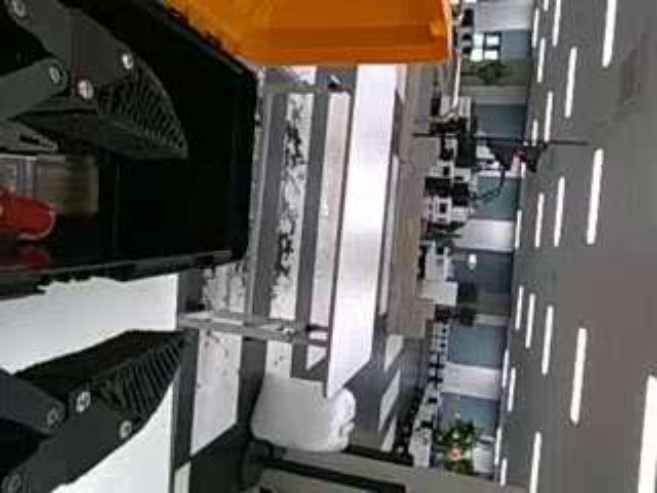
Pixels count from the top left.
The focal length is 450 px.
Measured from the camera, the spot at (220, 348) is 2.15 m away.
As far as I can tell, the red-and-orange handle @ (19, 214) is 0.31 m from the camera.
When the spot at (643, 457) and the spot at (343, 395) are compared by camera distance, the farther is the spot at (643, 457).
Measured from the camera, the closer of the spot at (651, 161) and the spot at (469, 383) is the spot at (651, 161).
The spot at (321, 362) lies at roughly 3.73 m from the camera.
